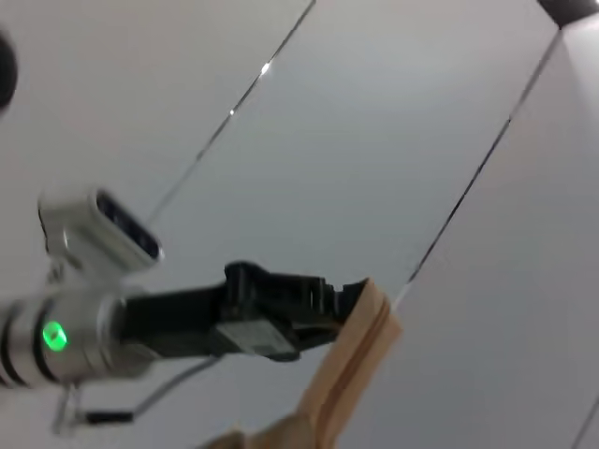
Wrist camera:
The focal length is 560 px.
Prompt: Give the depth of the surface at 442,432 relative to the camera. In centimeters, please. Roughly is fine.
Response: I'd say 81 cm.

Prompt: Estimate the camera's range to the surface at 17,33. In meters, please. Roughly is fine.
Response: 0.70 m from the camera.

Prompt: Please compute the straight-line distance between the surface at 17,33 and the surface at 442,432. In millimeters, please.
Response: It's about 770 mm.

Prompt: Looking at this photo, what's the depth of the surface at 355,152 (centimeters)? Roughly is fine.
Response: Roughly 89 cm.

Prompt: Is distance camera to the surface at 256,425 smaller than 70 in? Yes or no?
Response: Yes

